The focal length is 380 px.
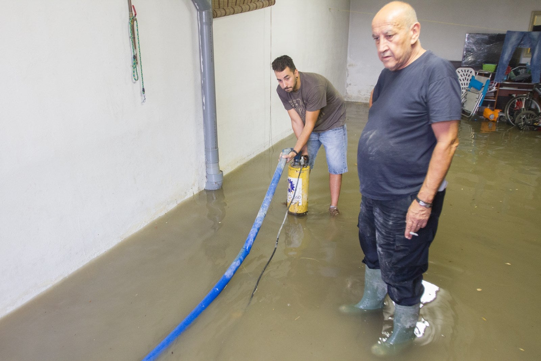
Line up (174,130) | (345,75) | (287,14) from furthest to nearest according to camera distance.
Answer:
(345,75) → (287,14) → (174,130)

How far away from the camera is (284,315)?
1.96 metres

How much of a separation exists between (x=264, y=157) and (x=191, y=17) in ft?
6.25

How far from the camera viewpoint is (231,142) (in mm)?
4000

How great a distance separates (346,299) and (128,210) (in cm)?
158

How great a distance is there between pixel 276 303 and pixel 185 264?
2.23 feet

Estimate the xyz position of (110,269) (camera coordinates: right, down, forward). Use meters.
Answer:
(-0.97, 0.54, 2.34)

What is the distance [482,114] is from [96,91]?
23.9 feet

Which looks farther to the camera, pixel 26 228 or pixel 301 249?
pixel 301 249

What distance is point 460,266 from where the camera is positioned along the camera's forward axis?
239 cm

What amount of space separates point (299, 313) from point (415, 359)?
0.58m

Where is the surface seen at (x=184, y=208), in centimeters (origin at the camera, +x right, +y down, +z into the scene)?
(-71, 23, 319)

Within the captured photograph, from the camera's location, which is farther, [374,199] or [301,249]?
[301,249]

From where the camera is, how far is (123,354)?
5.61 ft

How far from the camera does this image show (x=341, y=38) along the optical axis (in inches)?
317

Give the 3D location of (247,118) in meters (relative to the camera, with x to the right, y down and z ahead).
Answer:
(-0.26, -0.69, 4.30)

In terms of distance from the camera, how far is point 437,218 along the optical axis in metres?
1.53

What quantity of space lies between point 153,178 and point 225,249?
82 centimetres

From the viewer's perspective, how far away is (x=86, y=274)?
2.29 m

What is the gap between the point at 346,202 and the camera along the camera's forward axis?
130 inches

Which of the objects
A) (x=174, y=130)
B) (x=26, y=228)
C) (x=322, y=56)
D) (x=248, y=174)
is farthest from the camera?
(x=322, y=56)

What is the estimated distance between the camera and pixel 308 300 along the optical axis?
6.78 ft

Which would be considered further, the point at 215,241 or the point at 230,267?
the point at 215,241
